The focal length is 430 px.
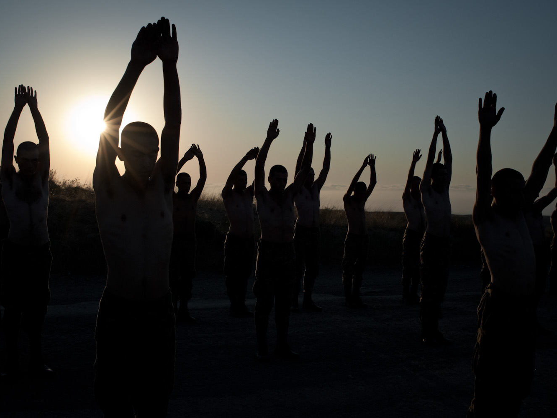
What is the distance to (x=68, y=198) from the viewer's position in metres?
15.1

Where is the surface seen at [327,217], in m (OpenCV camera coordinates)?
(2.24, 0.39, 19.75)

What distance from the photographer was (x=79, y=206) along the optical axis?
14379 millimetres

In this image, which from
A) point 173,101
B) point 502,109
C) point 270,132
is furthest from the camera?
point 270,132

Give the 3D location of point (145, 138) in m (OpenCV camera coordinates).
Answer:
(-0.85, -0.45, 2.73)

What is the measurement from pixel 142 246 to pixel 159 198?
33cm

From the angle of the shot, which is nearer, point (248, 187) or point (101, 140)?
point (101, 140)

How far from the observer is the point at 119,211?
2.72m

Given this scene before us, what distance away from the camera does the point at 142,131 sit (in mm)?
2741

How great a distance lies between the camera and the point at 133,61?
8.47ft

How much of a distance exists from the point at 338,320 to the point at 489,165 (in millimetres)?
4757

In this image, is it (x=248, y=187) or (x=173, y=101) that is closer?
(x=173, y=101)

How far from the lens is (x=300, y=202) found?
344 inches

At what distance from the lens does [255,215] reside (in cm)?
2009

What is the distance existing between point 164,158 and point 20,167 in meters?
3.04

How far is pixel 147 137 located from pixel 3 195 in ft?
10.8

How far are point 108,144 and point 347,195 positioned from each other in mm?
7048

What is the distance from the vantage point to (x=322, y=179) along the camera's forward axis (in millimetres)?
8743

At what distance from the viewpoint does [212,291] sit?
10.3 metres

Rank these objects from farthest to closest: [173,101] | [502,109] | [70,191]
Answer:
[70,191]
[502,109]
[173,101]

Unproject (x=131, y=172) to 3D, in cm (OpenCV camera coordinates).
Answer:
(-94, -23, 273)

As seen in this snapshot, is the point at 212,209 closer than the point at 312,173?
No

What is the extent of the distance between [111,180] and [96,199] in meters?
0.15
